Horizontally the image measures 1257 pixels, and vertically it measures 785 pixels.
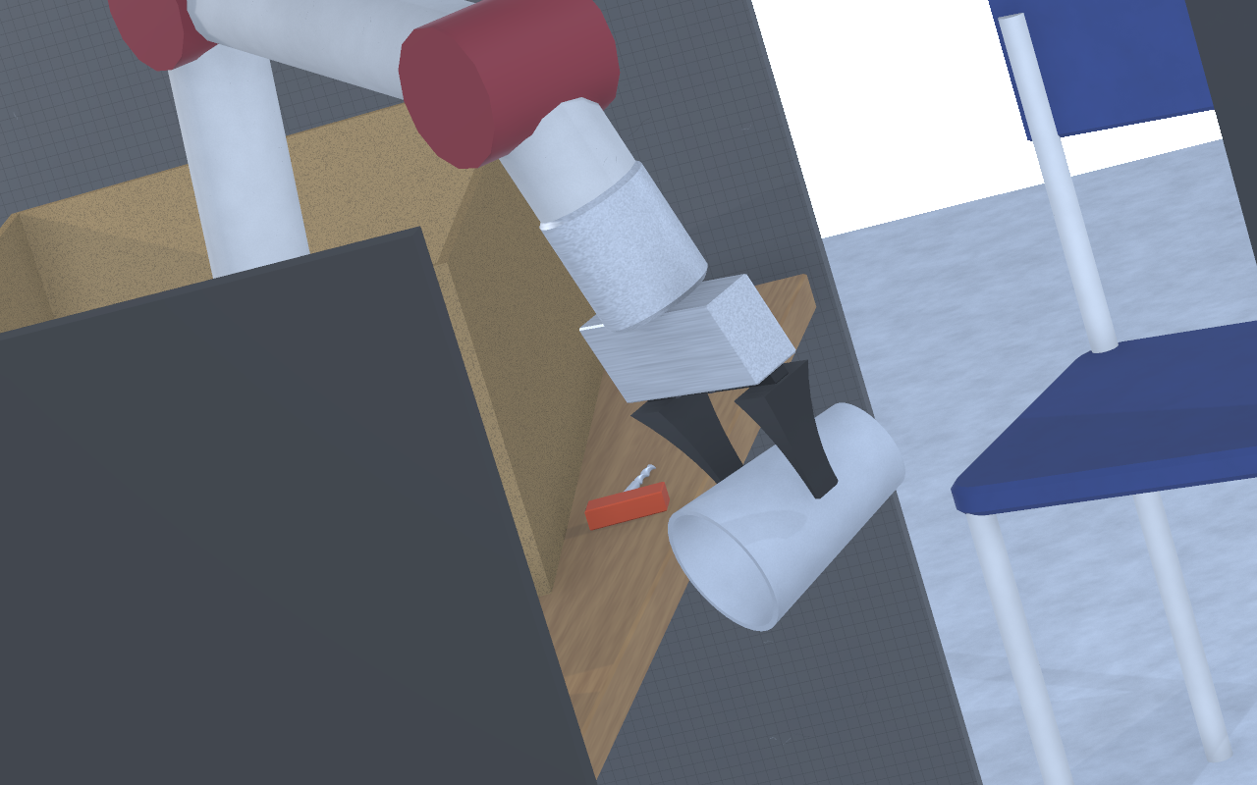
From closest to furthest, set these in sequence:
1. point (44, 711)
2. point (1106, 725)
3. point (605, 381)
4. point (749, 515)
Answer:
1. point (749, 515)
2. point (44, 711)
3. point (605, 381)
4. point (1106, 725)

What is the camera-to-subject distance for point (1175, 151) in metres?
7.515

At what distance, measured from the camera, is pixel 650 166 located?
351.0 cm

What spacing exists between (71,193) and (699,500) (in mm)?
1432

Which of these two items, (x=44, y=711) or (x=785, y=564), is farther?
(x=44, y=711)

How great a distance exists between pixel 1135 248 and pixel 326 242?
12.115ft

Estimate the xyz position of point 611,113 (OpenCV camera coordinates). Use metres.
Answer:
(-0.013, -0.212, 3.503)

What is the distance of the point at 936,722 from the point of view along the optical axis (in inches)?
141.91

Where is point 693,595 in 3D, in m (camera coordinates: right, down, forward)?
(0.051, 0.158, 3.607)

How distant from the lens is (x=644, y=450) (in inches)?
123.19

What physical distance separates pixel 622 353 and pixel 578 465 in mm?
841

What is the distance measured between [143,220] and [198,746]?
935 mm

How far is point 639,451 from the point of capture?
3.130 metres

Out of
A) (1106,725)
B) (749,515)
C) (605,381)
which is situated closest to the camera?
(749,515)

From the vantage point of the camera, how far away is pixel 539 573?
2.865m

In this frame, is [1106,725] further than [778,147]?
Yes

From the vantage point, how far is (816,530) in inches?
88.82

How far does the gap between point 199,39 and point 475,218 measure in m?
0.498

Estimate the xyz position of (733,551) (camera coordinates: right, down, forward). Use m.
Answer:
(0.052, 0.080, 2.305)

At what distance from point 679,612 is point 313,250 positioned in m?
0.430

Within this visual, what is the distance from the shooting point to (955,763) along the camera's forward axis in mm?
3612

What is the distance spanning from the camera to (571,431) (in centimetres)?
313.6

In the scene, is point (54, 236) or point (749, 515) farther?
point (54, 236)
